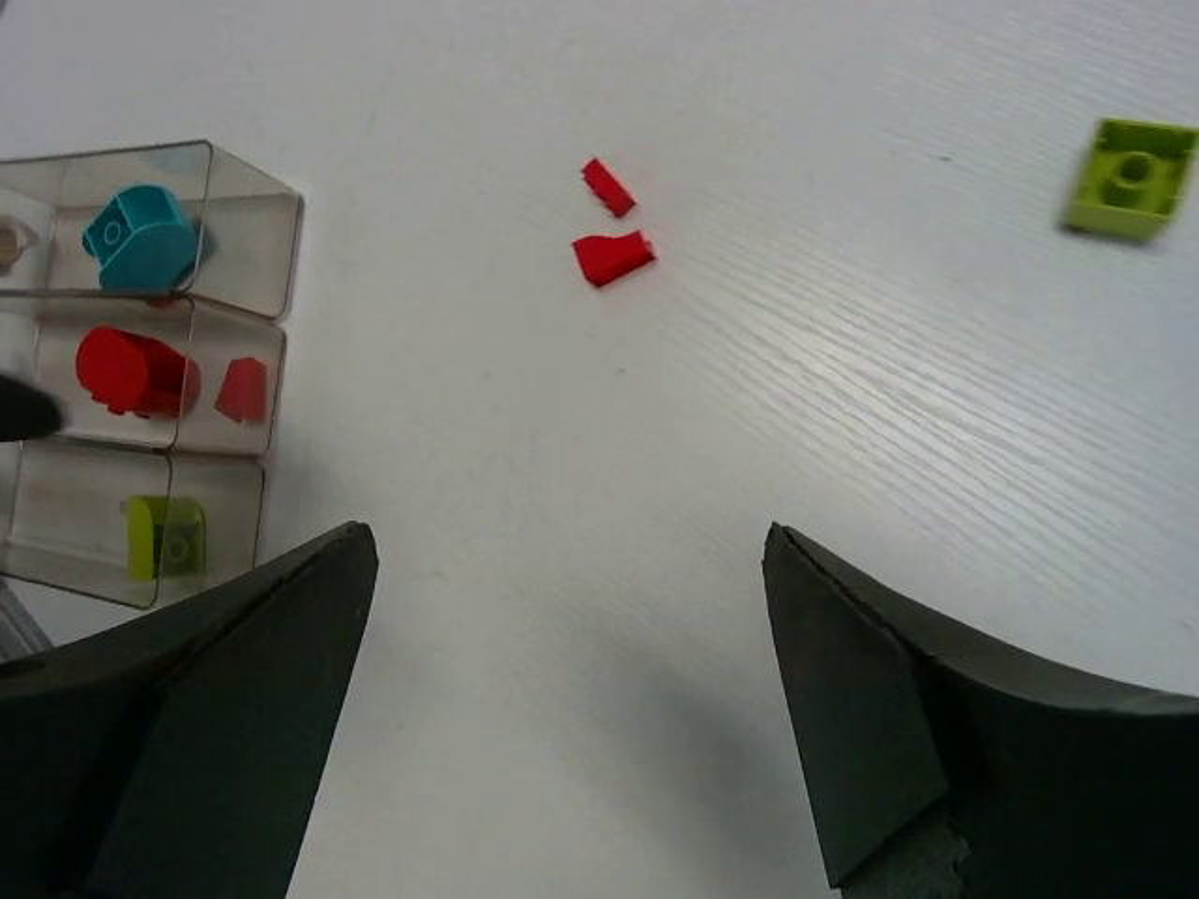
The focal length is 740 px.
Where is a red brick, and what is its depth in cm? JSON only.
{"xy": [132, 371], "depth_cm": 40.9}
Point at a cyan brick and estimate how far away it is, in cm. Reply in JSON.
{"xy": [141, 235], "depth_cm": 40.3}
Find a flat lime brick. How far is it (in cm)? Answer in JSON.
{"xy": [1130, 178], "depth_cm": 25.7}
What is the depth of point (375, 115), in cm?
40.3
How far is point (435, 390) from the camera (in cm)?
37.4
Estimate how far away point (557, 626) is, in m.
0.340
